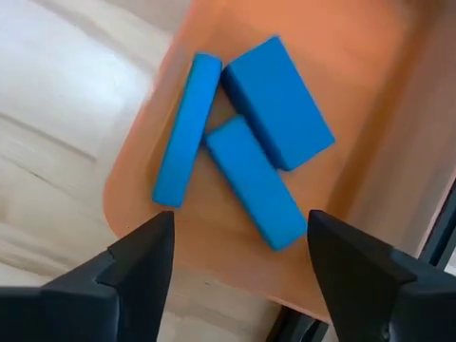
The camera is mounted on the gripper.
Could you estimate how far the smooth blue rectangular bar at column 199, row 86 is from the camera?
The camera is 15.3 cm from the smooth blue rectangular bar at column 199, row 86.

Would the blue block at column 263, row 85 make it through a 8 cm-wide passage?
yes

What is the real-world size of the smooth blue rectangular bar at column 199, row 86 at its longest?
Approximately 7.7 cm.

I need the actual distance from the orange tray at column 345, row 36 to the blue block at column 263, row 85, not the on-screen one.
Estimated: 7.7 cm.

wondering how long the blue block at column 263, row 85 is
It comes to about 6.0 cm.

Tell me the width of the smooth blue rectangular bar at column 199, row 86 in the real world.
Around 1.5 cm across.

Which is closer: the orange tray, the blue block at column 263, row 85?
Looks like the blue block.

